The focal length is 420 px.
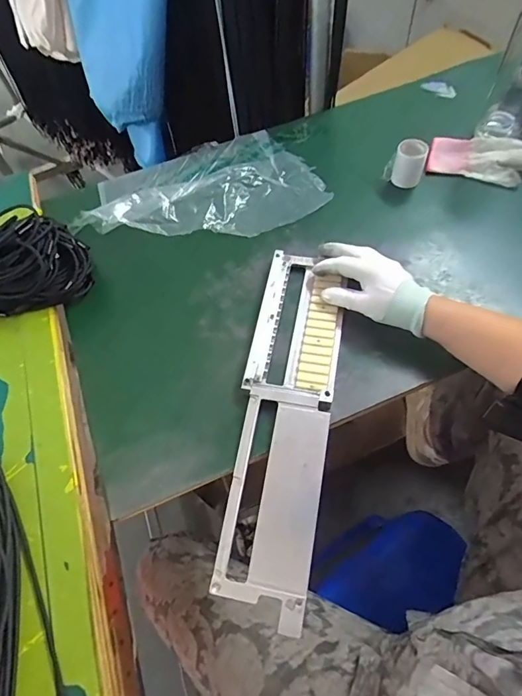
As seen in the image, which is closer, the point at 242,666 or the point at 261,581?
the point at 261,581

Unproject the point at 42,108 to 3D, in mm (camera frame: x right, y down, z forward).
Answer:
(-694, -759, 1347)

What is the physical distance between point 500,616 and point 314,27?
75.0 centimetres

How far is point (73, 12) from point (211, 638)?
1.08 meters

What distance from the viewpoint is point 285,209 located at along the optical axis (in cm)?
61.1

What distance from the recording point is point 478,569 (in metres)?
0.49

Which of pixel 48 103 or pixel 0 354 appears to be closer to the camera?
pixel 0 354

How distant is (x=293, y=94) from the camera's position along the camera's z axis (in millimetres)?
759

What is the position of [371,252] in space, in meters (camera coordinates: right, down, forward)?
(0.132, -0.113, 0.507)

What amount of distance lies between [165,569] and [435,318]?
0.48 metres

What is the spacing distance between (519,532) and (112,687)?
41.2 centimetres

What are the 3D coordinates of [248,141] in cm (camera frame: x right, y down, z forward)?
(-2.1, -33.3, 68.5)

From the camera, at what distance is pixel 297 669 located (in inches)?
18.40

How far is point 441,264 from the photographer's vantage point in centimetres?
55.1

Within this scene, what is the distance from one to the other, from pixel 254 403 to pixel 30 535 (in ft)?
0.81

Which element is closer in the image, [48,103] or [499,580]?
[499,580]

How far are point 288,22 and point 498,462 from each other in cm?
68.3

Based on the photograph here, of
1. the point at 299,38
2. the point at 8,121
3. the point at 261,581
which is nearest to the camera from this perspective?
the point at 261,581

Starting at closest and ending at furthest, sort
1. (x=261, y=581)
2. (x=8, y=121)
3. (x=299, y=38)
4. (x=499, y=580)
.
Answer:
(x=261, y=581)
(x=499, y=580)
(x=299, y=38)
(x=8, y=121)

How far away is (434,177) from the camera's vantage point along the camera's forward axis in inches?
24.80

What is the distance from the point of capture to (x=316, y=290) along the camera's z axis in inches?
20.77

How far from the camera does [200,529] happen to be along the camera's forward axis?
649 millimetres

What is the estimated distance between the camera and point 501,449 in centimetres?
49.0
